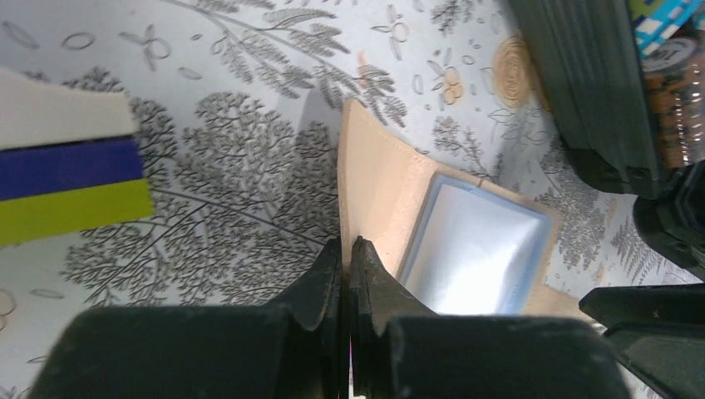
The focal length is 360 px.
1. Please tell me the depth of pixel (x=110, y=213) as seen from the camera. I need it in cm. Spell it out.
Eight centimetres.
2. Pixel (x=582, y=109) is how far from the camera? I need it in cm. Spell it out.
Twenty centimetres.
3. dist pixel (x=353, y=244) to pixel (x=684, y=44)? I need it in cm. Spell it out.
Twenty centimetres.
4. How much distance separates the camera from pixel (x=353, y=244)? I need it in cm. Spell it out.
Thirteen centimetres.
5. From this vantage point, how far off is pixel (x=684, y=44)? I need it in cm. Spell it out.
Eighteen centimetres.
6. Between pixel (x=643, y=346) and pixel (x=582, y=109), what's the distance? I need it in cm. Spell it out.
Thirteen centimetres.
7. What depth does the camera see pixel (x=331, y=127) at? I need it in cm. Spell it out.
Fifteen centimetres.
8. Less than 23 centimetres between the lens and pixel (x=643, y=346)?
Yep.
